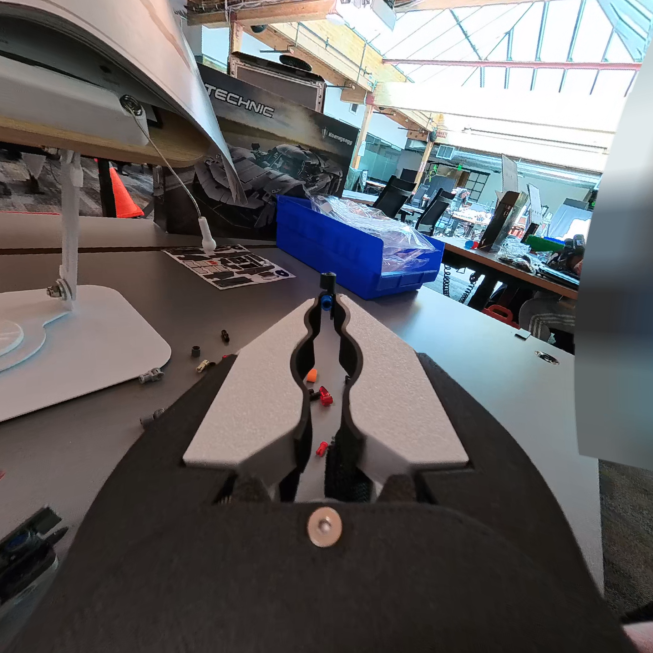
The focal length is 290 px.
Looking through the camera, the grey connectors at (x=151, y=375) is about 22.0 cm away.
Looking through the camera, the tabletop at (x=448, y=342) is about 41.8 cm away.
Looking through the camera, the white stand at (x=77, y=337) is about 23.9 cm away.
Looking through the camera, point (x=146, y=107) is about 19.4 cm away.
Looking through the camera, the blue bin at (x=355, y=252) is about 46.3 cm away.
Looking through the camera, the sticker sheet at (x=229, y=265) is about 46.5 cm away.
